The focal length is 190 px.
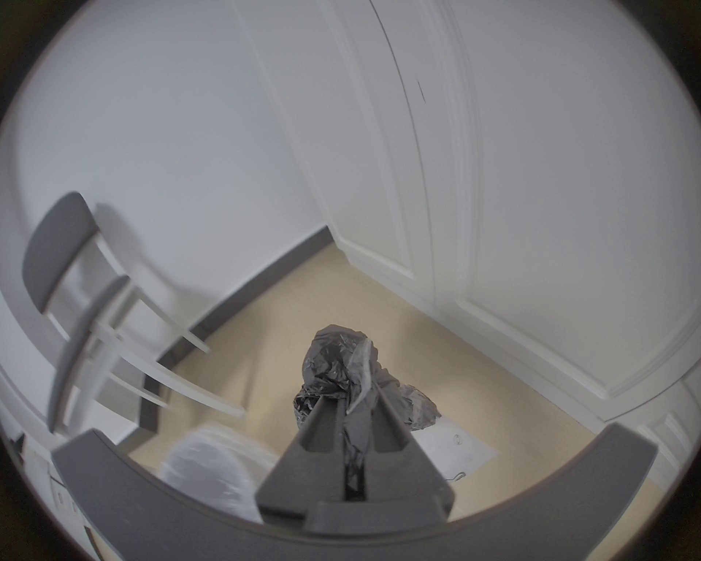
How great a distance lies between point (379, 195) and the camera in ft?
0.990

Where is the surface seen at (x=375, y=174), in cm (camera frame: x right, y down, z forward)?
(4.0, -17.0, 27.2)

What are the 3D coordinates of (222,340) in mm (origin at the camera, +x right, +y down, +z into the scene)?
(-522, 231, 658)

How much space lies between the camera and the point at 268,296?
0.760 m

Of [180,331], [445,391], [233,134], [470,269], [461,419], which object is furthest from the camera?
[180,331]

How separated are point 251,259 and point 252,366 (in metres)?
0.409

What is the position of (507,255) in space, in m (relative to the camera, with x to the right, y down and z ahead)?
(0.178, -0.031, 0.175)

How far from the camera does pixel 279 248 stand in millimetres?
754

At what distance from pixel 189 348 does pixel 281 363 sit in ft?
1.774

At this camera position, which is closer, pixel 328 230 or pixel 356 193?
pixel 356 193

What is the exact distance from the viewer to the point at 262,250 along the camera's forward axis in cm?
71.5

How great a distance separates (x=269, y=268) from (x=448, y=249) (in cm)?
70.6

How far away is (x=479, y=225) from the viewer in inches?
7.31

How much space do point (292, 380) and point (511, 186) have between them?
563 mm

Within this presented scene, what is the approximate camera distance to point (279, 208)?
2.232ft

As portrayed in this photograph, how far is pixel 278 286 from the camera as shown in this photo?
786 millimetres

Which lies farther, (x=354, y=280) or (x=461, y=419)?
(x=354, y=280)

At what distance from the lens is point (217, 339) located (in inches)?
26.40

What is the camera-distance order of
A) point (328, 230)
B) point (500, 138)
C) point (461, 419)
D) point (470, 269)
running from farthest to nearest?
point (328, 230), point (461, 419), point (470, 269), point (500, 138)

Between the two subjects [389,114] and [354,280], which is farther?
[354,280]

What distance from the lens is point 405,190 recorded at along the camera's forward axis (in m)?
0.247

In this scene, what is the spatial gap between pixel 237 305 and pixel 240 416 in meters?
0.462

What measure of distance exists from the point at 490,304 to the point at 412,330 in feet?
0.769
